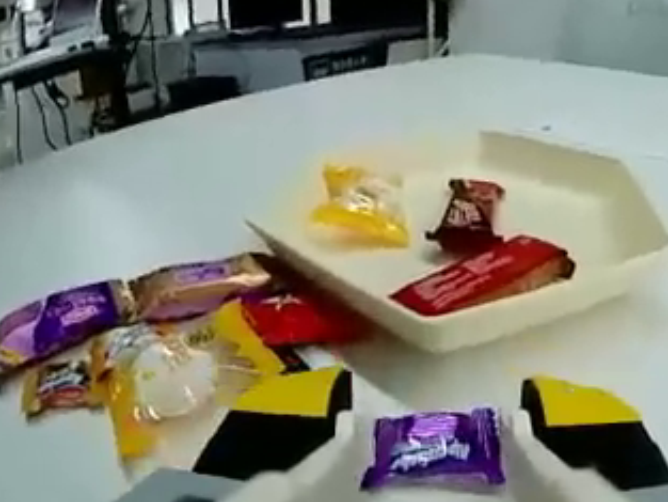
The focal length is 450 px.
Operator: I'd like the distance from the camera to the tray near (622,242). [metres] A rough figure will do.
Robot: The depth is 0.20 m.
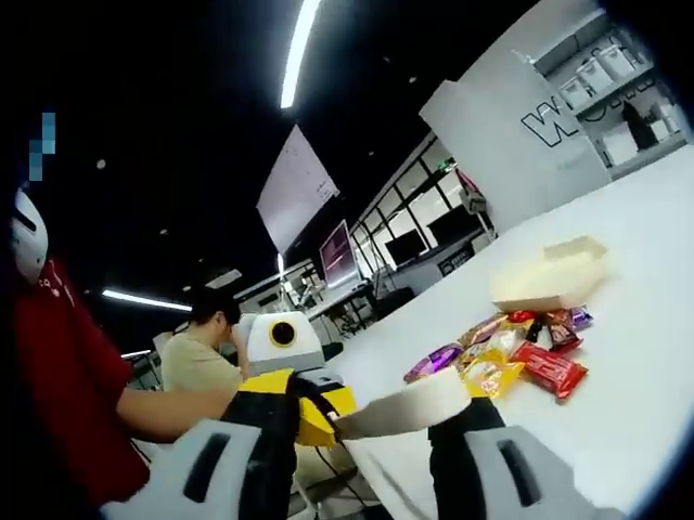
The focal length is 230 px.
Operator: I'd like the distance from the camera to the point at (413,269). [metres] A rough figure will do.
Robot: The depth is 2.58 m.
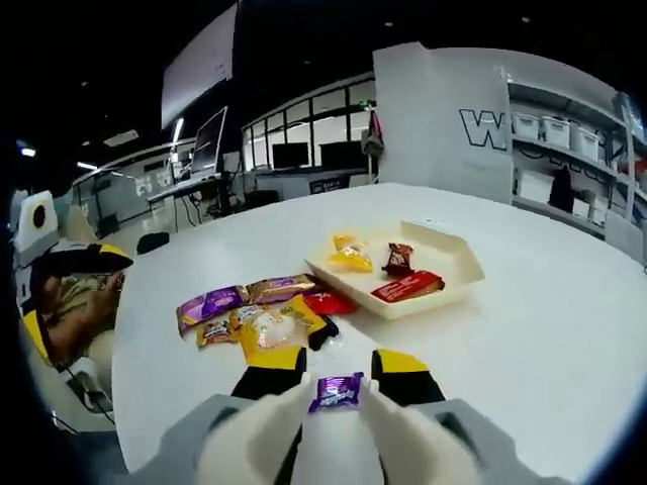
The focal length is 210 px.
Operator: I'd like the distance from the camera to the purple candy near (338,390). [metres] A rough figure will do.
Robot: The depth is 0.12 m.
